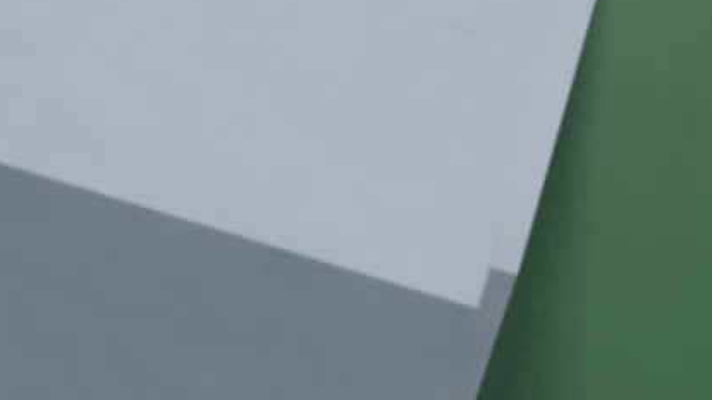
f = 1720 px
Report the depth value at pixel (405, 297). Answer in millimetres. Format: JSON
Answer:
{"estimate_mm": 213}
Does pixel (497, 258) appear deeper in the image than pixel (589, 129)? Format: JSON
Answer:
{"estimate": false}
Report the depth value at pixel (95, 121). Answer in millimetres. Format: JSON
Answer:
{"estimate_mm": 219}
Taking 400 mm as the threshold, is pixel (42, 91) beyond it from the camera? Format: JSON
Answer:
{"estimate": false}
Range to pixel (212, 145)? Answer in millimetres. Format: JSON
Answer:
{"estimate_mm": 218}
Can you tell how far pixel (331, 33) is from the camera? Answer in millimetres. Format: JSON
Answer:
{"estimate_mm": 229}
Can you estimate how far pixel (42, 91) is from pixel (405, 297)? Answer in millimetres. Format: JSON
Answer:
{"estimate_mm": 54}
